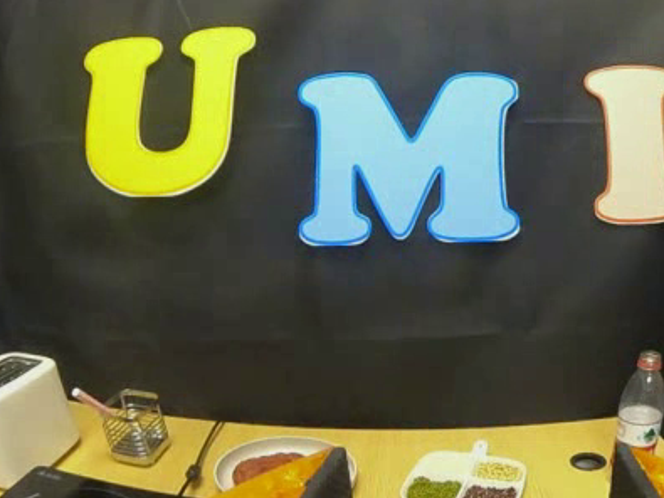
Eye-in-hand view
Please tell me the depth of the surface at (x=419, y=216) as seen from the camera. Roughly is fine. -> Roughly 0.84 metres.
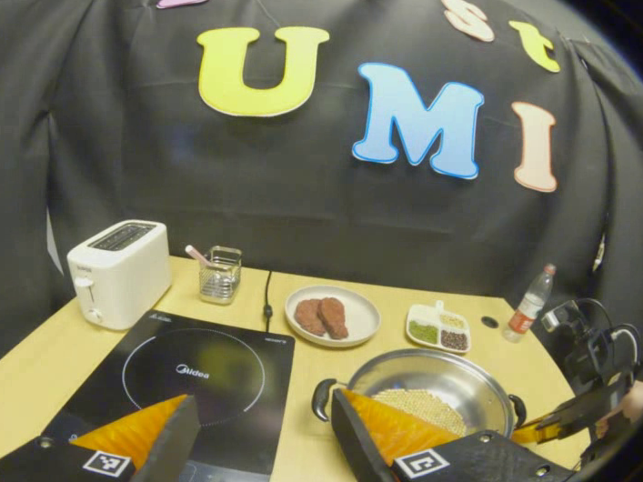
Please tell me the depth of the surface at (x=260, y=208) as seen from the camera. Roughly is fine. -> Roughly 0.77 metres.
